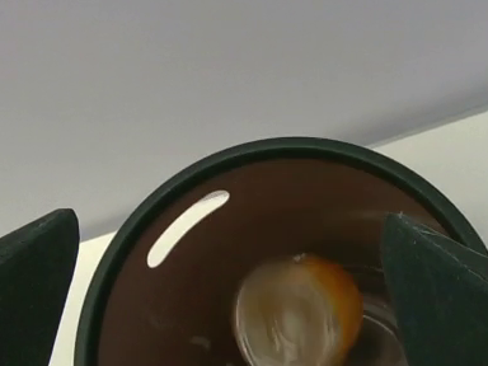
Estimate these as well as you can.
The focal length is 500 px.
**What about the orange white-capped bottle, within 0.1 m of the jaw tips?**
No

